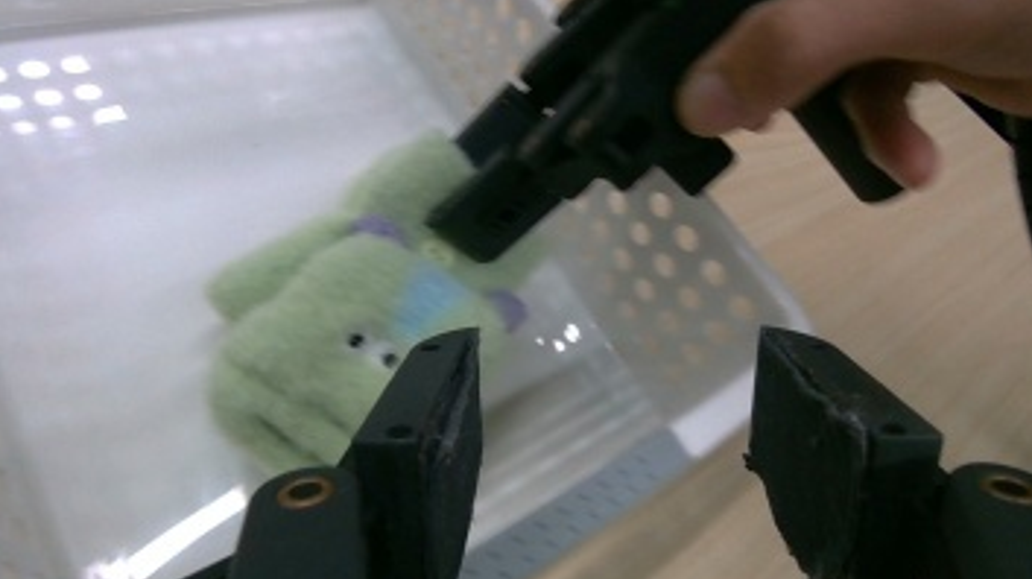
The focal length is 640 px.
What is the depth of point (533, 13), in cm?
23.5
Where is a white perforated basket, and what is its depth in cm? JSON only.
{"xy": [176, 106], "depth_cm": 25.4}
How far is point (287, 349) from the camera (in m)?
0.166
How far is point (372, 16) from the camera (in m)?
0.319
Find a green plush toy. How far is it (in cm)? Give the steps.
Location: (358, 285)
Edges: (217, 415), (451, 250)
Apparent size = sqrt((451 - 217)**2 + (415 - 250)**2) = 286 px
True size ~ 8.2 cm
Depth = focal length * true size / apparent size = 640 * 8.2 / 286 = 18.3 cm
